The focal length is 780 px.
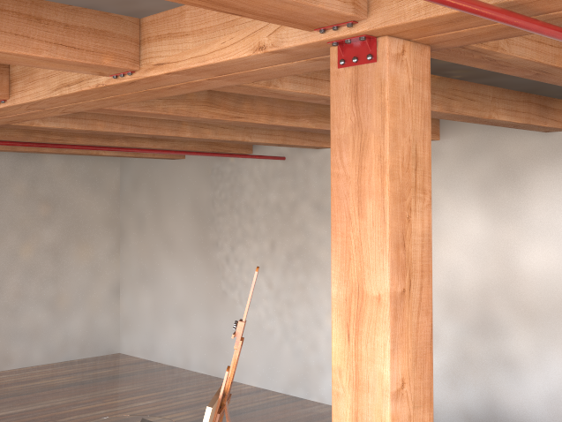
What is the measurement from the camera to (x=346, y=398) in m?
3.16

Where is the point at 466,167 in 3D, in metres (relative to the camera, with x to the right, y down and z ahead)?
(1.93, -0.46, 8.28)

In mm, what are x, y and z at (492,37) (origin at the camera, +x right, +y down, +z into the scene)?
(822, -675, 3073)

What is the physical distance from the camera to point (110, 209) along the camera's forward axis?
41.6ft

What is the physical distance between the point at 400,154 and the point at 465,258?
5.49 m

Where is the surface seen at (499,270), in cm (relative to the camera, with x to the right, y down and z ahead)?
(220, 60, 804)

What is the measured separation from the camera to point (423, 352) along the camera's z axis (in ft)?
10.4

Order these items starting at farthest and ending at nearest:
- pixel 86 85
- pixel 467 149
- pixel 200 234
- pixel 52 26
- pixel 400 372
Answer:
1. pixel 200 234
2. pixel 467 149
3. pixel 86 85
4. pixel 52 26
5. pixel 400 372

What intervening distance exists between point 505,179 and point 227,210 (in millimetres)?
4227

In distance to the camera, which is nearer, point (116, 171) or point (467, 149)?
point (467, 149)

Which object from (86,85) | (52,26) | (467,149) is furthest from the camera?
(467,149)

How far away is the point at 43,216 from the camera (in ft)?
38.8

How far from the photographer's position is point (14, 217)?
37.7 ft

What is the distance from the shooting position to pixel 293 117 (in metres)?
6.88

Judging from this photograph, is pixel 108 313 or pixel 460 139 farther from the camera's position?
pixel 108 313

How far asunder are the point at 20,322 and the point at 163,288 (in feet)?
7.18

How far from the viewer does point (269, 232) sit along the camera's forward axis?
10.3 m

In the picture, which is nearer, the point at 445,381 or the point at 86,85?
the point at 86,85

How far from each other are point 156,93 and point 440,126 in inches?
185

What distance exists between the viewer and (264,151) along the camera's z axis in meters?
10.4

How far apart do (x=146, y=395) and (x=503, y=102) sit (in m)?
5.96

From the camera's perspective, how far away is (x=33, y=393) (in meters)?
10.0

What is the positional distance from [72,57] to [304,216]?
642cm
